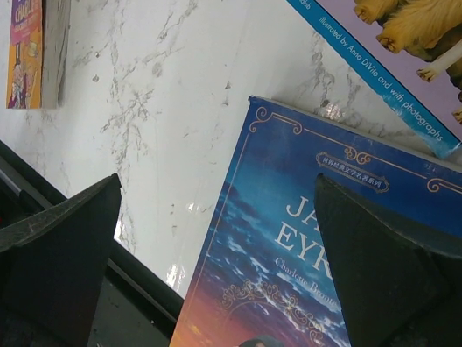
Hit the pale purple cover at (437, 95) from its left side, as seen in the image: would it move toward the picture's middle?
no
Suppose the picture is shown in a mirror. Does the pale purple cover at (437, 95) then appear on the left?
yes
